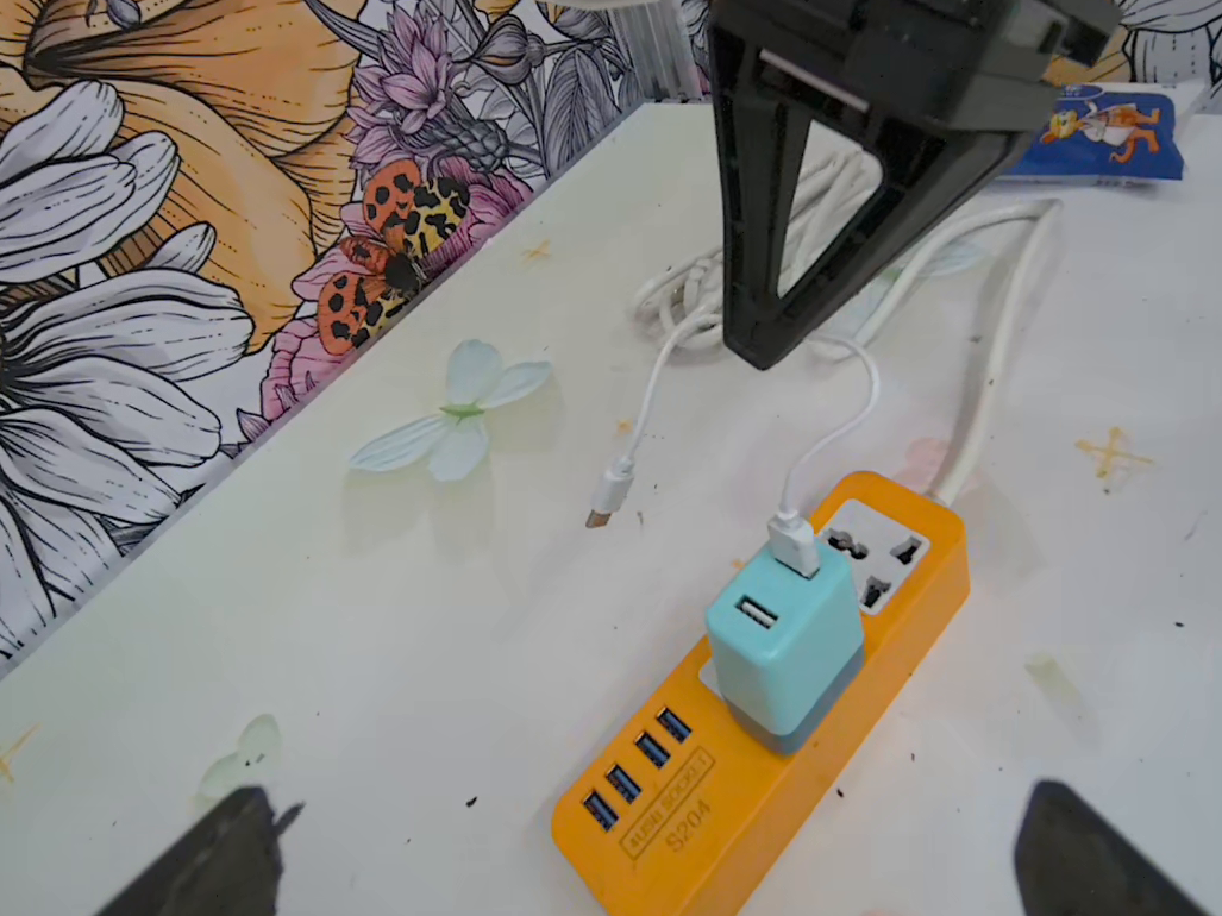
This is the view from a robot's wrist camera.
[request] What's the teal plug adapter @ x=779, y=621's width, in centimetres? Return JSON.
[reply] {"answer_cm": 4.5}
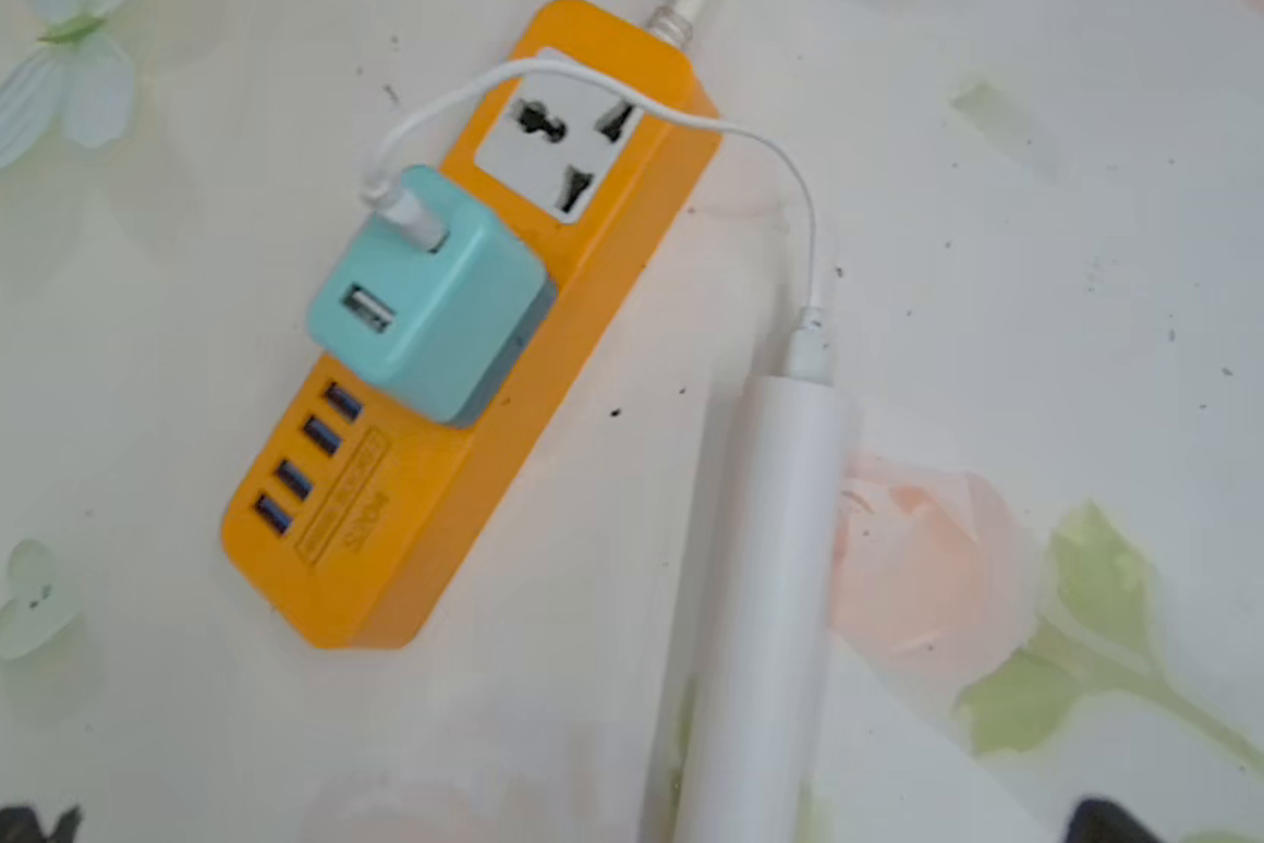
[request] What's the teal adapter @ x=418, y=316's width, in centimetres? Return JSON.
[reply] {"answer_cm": 4.4}
